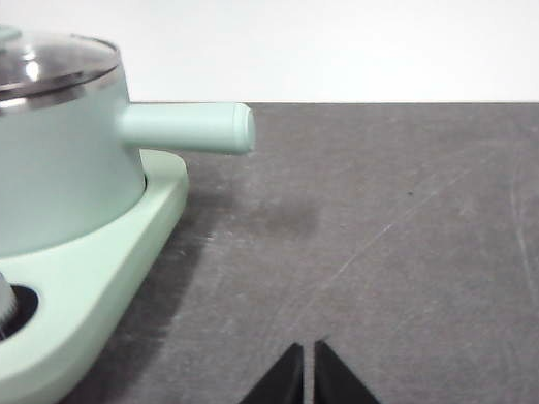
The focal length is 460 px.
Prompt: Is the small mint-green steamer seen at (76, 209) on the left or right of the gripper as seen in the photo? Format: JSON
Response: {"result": "left"}

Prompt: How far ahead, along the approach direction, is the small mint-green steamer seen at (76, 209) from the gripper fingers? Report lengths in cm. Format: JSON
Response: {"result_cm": 16.6}

